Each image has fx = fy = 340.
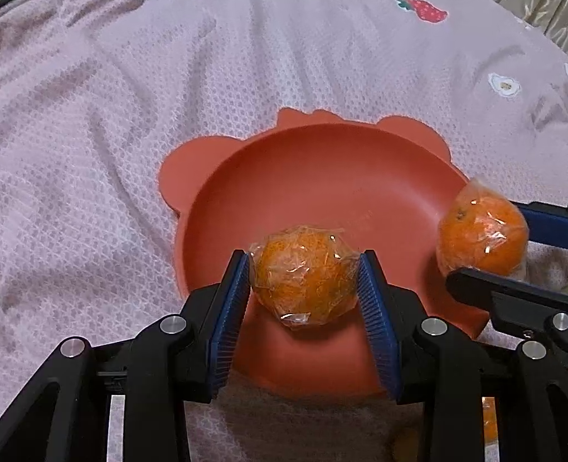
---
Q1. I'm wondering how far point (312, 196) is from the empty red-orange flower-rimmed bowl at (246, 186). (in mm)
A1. 35 millimeters

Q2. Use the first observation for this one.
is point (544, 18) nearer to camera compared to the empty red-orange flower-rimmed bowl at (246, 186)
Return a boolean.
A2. False

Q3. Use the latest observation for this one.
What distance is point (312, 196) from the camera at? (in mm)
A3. 172 millimeters

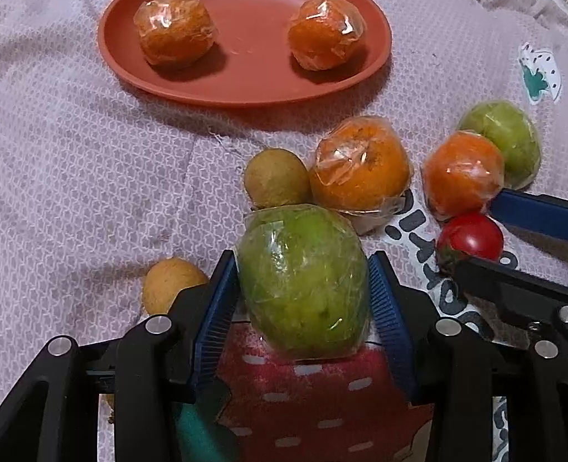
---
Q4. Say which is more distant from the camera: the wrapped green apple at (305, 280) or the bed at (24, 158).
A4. The bed

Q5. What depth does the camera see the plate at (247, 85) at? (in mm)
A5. 159 millimeters

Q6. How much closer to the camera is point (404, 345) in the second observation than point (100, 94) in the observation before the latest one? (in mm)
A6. 92 millimeters

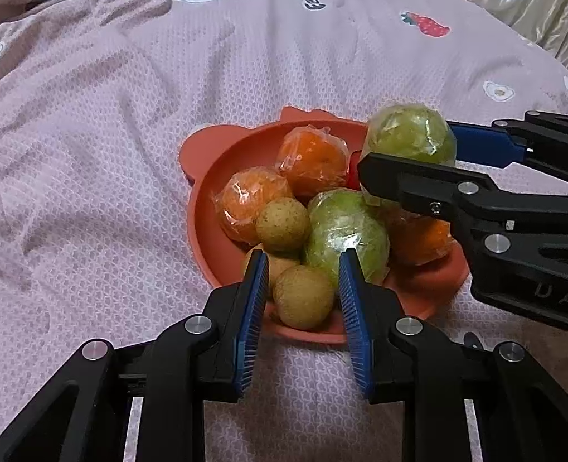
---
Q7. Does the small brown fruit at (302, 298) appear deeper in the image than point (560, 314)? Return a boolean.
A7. True

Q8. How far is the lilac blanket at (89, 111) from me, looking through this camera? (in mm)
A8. 185 millimeters

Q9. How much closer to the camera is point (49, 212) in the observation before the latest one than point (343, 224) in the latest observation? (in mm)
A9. 35 millimeters

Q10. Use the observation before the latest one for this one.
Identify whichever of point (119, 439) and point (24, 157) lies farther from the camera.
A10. Point (24, 157)

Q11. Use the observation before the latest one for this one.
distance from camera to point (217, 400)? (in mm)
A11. 107 millimeters

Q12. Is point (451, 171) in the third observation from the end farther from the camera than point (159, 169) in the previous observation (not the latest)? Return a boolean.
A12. True

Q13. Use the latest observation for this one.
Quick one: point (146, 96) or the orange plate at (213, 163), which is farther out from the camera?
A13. Point (146, 96)

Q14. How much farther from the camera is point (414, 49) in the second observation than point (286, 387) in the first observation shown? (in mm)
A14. 52 millimeters

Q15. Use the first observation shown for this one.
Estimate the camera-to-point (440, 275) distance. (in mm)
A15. 160 millimeters

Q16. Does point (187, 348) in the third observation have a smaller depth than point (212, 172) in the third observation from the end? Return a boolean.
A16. True

